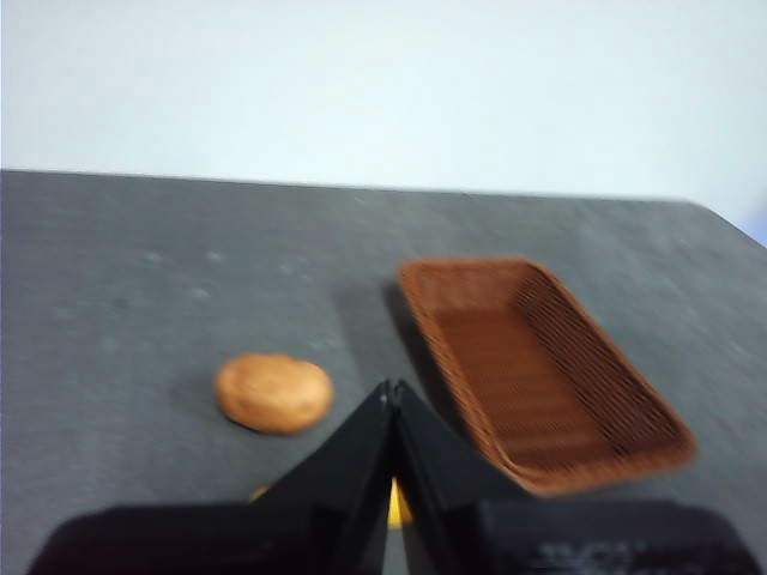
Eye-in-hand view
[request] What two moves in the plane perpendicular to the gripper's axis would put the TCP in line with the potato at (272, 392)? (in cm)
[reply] 9.2 to the left; 15.1 down
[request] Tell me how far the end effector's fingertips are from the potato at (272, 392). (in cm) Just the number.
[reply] 30.7
